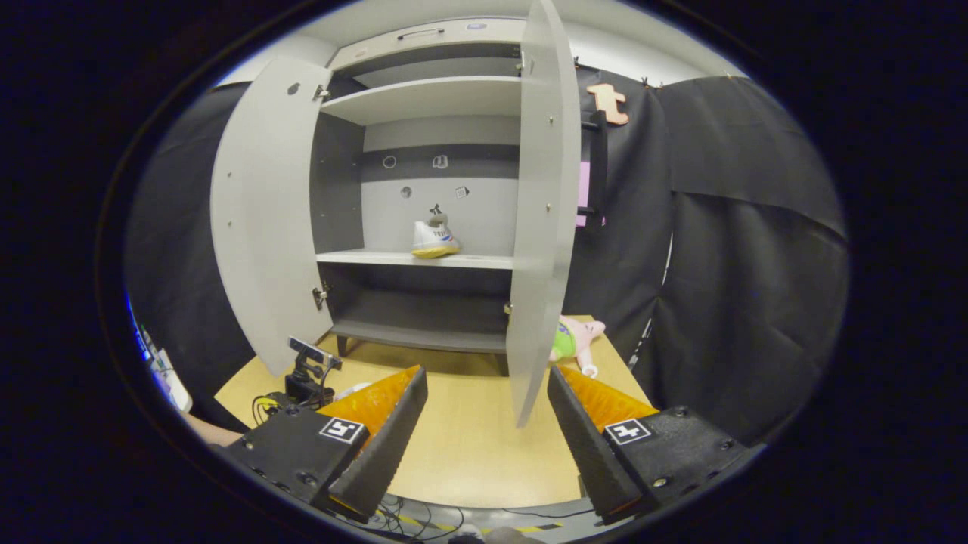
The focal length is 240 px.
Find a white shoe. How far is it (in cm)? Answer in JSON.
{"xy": [435, 242], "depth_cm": 42.2}
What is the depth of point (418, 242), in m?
0.423
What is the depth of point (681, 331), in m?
0.802
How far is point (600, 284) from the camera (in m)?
1.002
